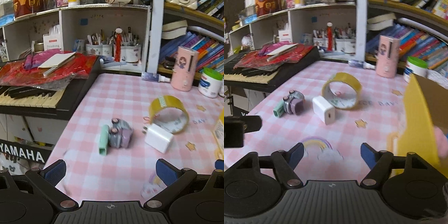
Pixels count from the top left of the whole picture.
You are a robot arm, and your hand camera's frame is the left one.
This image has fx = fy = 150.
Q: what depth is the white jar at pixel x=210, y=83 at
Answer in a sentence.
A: The estimated depth of the white jar at pixel x=210, y=83 from the camera is 0.459 meters.
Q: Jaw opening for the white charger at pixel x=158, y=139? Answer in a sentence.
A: The white charger at pixel x=158, y=139 is approximately 0.053 meters in width.
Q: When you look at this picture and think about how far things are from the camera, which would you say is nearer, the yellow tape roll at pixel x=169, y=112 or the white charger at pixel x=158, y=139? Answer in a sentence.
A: For the yellow tape roll at pixel x=169, y=112 versus the white charger at pixel x=158, y=139, closer to the camera is the white charger.
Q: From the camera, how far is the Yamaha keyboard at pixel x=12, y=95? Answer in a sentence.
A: Relative to the camera, the Yamaha keyboard at pixel x=12, y=95 sits at a depth of 0.401 meters.
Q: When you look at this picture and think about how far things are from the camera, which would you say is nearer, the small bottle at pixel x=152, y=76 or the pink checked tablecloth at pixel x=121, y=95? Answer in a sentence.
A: The nearer to the camera, of the small bottle at pixel x=152, y=76 and the pink checked tablecloth at pixel x=121, y=95, is the pink checked tablecloth.
